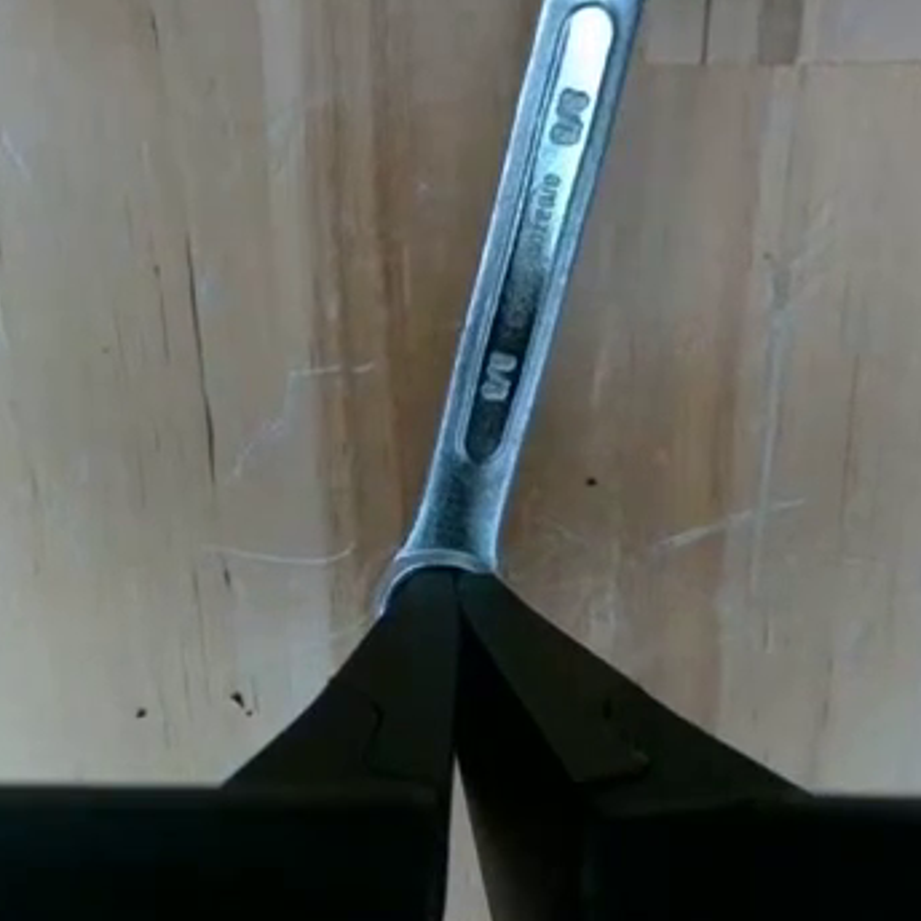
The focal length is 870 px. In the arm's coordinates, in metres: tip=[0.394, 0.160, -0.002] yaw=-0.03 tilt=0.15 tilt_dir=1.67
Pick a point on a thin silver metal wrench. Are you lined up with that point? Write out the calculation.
Thin silver metal wrench: at (467, 453)
Going straight down, the gripper lands at: (457, 600)
Gap right in the picture ≈ 0.000 m
Gap up in the picture ≈ 0.019 m
Picture right, in the arm's axes = (cos(yaw), sin(yaw)) = (cos(-0.03), sin(-0.03)) = (1.000, -0.030)
Picture up, in the arm's axes = (-sin(yaw), cos(yaw)) = (0.030, 1.000)
Move = gap right × picture right + gap up × picture up = 0.000 × (1.000, -0.030) + 0.019 × (0.030, 1.000) = (0.001, 0.019) m
Goal = tip + move = (0.394, 0.160) + (0.001, 0.019) = (0.395, 0.179) m
Distance to move = √(0.001² + 0.019²) = 0.019 m
Lined up (within 0.02 m)? 0.019 < 0.02, so yes
